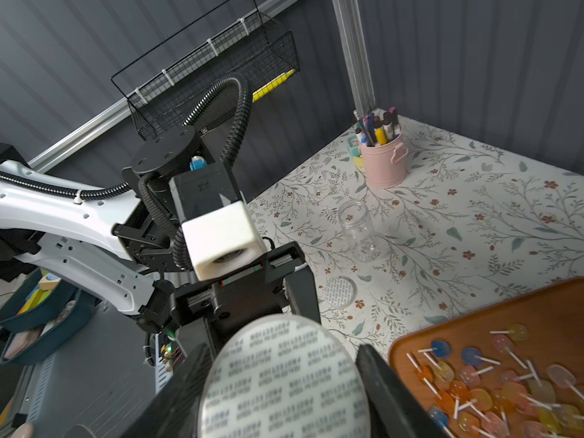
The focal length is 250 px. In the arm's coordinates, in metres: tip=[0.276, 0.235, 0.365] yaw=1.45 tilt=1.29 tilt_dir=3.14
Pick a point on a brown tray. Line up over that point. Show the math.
Brown tray: pixel (569, 341)
Where the gripper would land: (289, 359)
Offset right in the picture ≈ 0.243 m
Offset up in the picture ≈ 0.097 m
Picture right, in the arm's axes = (cos(yaw), sin(yaw)) = (cos(1.45), sin(1.45)) = (0.121, 0.993)
Picture up, in the arm's axes = (-sin(yaw), cos(yaw)) = (-0.993, 0.121)
Move = offset right × picture right + offset up × picture up = 0.243 × (0.121, 0.993) + 0.097 × (-0.993, 0.121) = (-0.067, 0.253) m
New position = tip + move = (0.276, 0.235) + (-0.067, 0.253) = (0.209, 0.488) m
Length of the move = √((-0.067)² + 0.253²) = 0.262 m
Already lined up (within 0.02 m)? 0.262 ≥ 0.02, so no
